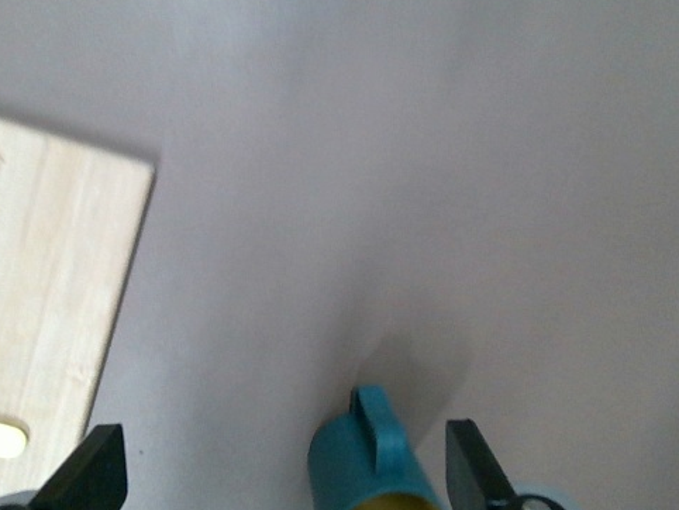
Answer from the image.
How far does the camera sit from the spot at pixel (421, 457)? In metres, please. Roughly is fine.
0.43 meters

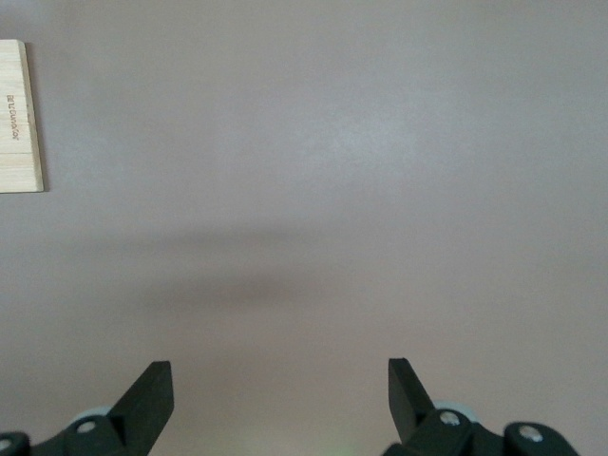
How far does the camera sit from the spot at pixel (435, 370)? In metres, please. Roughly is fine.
0.67 meters

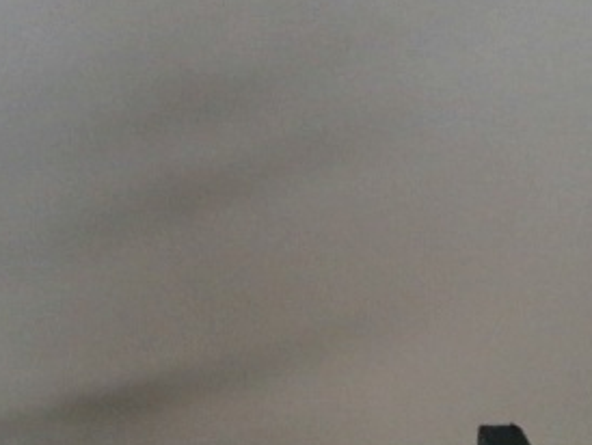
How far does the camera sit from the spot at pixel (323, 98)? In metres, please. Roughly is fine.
0.49 meters

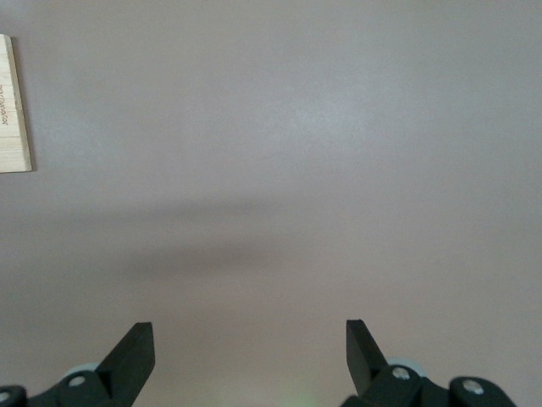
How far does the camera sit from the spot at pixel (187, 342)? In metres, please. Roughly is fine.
0.67 meters

